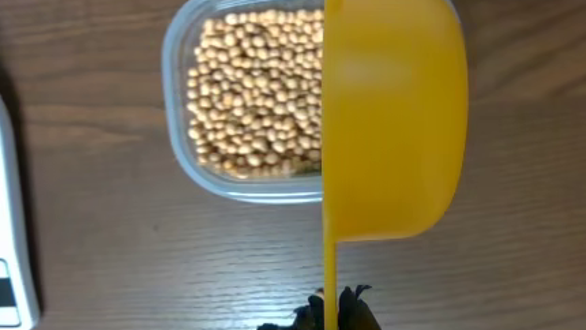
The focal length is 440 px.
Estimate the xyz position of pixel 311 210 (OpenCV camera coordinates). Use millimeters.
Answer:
(14, 32, 312)

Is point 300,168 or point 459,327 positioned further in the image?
point 459,327

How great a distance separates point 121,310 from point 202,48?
0.693ft

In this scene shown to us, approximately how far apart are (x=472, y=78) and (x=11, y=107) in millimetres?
332

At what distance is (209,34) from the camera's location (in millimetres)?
253

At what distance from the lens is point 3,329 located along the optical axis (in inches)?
13.39

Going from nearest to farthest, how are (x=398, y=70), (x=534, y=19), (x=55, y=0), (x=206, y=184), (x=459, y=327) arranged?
(x=398, y=70), (x=206, y=184), (x=534, y=19), (x=459, y=327), (x=55, y=0)

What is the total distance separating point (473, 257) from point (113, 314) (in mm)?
270

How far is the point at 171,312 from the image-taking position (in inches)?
13.16

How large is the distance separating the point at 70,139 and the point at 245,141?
6.23 inches

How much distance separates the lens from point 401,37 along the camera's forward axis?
0.288 feet

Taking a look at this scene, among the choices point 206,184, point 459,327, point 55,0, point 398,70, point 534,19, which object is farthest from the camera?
point 55,0

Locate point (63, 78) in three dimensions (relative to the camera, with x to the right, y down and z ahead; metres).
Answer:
(-0.166, -0.063, 0.333)

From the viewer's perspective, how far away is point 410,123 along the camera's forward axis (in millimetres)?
86

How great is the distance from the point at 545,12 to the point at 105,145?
1.038ft

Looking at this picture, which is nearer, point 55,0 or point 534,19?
point 534,19

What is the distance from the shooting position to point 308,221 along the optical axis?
12.33 inches

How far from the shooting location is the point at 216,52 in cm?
25.4

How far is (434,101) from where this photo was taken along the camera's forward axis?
87 mm

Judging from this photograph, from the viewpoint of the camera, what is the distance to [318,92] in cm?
26.7

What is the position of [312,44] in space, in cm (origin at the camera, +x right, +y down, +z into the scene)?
(1.2, -7.1, 26.4)

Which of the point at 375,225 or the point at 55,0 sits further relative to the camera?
the point at 55,0
